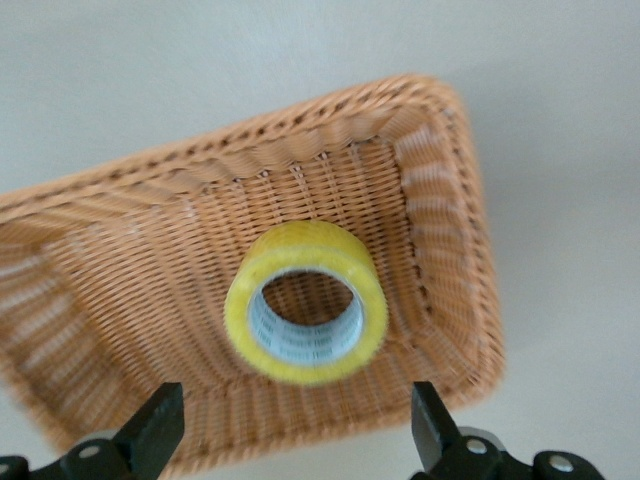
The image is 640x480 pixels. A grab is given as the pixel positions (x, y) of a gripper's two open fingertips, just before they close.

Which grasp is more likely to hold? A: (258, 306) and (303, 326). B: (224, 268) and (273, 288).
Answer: B

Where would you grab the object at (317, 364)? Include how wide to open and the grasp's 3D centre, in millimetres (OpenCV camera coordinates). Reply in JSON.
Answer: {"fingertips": [[217, 300], [275, 299]], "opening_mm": 43, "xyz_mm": [-57, 41, 288]}

